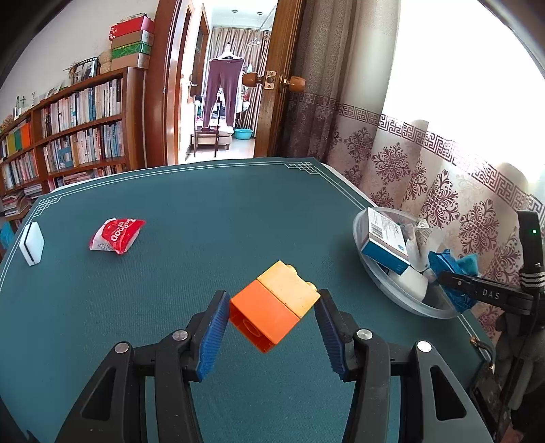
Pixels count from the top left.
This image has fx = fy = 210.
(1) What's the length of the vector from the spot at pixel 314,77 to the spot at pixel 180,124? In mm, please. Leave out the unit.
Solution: 1998
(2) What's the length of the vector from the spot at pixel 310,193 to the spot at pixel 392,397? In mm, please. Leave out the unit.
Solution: 365
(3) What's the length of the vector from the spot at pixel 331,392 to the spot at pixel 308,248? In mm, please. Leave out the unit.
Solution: 184
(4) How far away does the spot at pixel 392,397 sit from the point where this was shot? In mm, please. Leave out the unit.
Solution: 135
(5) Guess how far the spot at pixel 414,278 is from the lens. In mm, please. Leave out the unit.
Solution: 223
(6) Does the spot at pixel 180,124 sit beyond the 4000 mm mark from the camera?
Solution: No.
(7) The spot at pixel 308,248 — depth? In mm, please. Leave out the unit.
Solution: 281
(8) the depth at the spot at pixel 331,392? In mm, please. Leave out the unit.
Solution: 143
